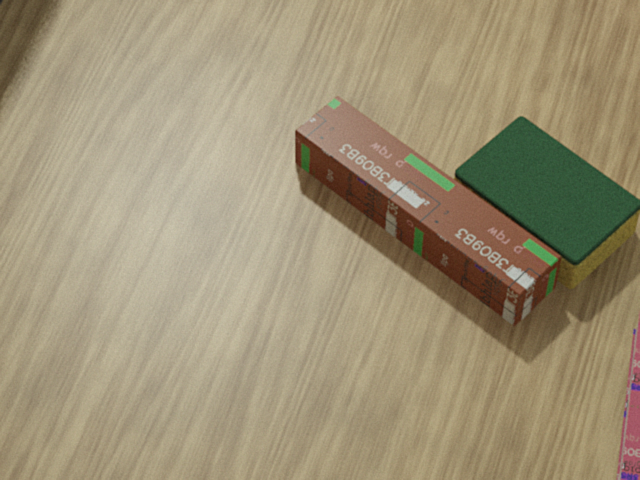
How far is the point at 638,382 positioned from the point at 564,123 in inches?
9.46

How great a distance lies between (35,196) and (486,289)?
31.7 centimetres

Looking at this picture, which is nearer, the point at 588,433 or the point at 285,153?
the point at 588,433

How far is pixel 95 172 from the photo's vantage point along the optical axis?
4.519ft

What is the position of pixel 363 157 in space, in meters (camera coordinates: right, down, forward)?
(0.029, -0.056, 1.340)

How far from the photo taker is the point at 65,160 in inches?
54.46

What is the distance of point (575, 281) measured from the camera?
1.316 meters

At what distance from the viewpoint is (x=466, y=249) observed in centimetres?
129.7

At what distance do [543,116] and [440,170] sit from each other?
0.117m

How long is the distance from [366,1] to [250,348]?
0.317 meters

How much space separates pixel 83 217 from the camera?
135.4 centimetres

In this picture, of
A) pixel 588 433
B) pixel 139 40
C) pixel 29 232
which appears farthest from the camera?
pixel 139 40

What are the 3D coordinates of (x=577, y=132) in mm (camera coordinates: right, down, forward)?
(182, -76, 1403)

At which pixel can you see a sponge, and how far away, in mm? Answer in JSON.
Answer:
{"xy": [552, 196], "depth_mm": 1327}

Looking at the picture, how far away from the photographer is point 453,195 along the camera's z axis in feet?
4.339

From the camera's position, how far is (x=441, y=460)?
1.246m

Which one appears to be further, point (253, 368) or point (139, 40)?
point (139, 40)

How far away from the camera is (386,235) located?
4.424 feet
